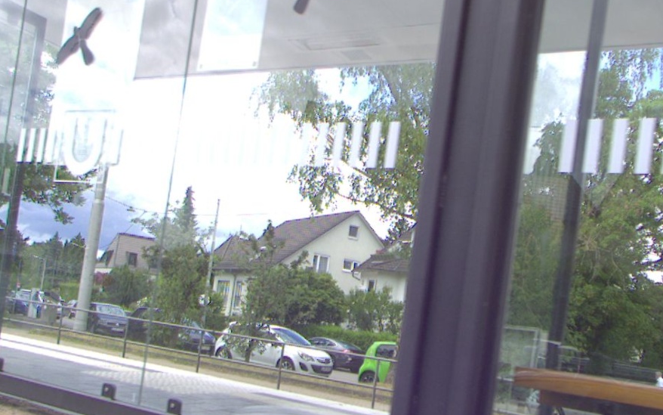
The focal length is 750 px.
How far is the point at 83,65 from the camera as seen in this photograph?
11.2 feet

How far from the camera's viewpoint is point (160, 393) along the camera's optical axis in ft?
14.6

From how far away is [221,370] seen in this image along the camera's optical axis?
57.7 feet

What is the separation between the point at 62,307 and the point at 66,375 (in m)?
13.0

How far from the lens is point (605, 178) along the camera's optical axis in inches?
83.0

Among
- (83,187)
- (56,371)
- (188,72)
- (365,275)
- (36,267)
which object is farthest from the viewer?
(365,275)

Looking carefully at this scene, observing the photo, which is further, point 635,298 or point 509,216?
point 635,298

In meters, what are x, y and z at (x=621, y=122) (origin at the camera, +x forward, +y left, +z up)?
(2.06, -0.78, 0.22)

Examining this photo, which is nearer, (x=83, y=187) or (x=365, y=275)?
(x=83, y=187)

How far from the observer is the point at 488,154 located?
7.30 ft

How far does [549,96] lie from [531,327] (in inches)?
25.8

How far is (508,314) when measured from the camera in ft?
7.13

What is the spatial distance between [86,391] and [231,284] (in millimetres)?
60846

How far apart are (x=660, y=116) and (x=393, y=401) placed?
1393 centimetres

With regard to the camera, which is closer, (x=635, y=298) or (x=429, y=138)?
(x=429, y=138)

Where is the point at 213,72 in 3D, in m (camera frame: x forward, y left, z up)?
(2.98, 0.46, 0.50)

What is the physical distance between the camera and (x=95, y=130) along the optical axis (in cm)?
328

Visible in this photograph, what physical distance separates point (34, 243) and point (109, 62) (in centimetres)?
1870

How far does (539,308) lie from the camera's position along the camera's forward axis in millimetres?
2254

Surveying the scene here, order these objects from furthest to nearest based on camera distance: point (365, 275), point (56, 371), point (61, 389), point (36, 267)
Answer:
point (365, 275) → point (36, 267) → point (56, 371) → point (61, 389)

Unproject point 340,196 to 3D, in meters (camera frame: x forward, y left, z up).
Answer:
(19.54, -0.24, 0.24)

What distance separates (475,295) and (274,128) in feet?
3.16

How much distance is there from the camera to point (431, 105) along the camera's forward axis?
2.24m
